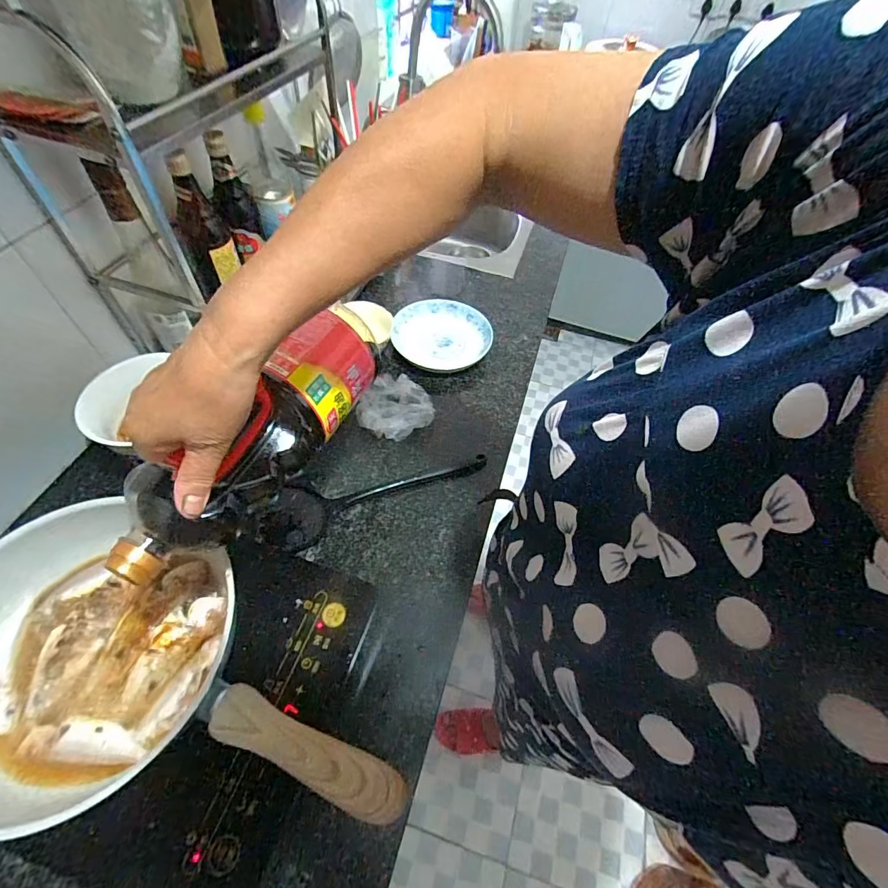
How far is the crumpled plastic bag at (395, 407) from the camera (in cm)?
66.4
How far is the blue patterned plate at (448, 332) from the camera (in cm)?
77.2
